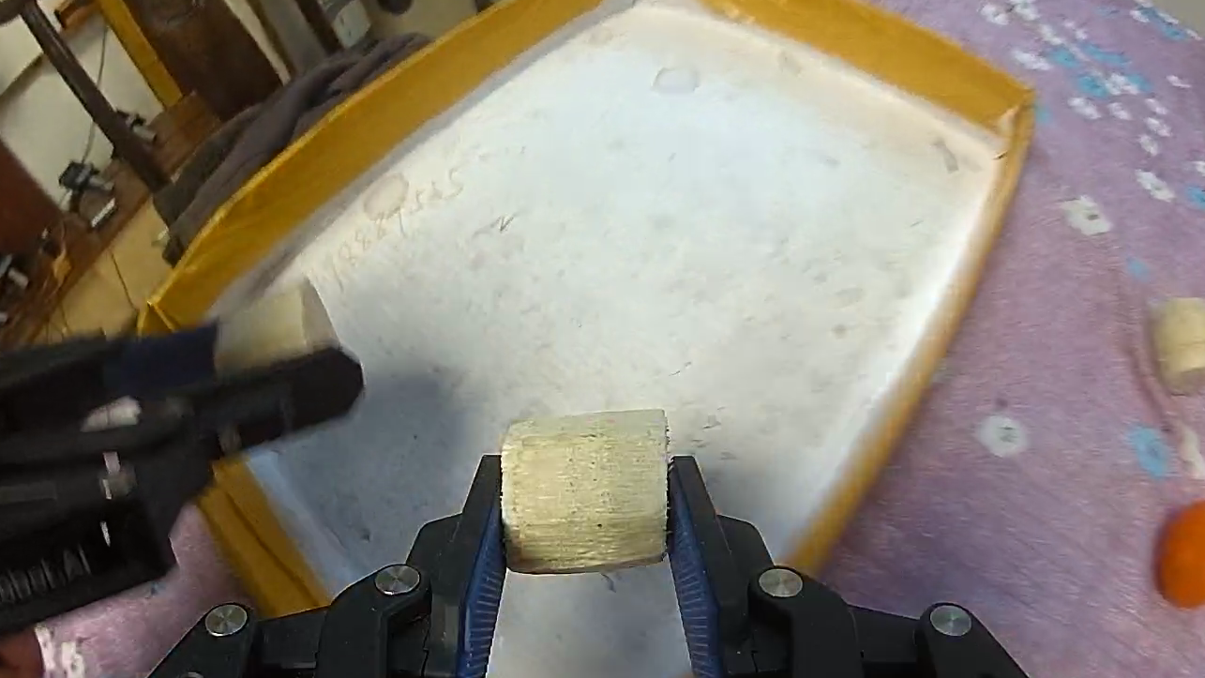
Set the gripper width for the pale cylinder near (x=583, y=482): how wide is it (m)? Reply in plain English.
Something like 0.030 metres.
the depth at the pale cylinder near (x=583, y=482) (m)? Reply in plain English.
0.102 metres.
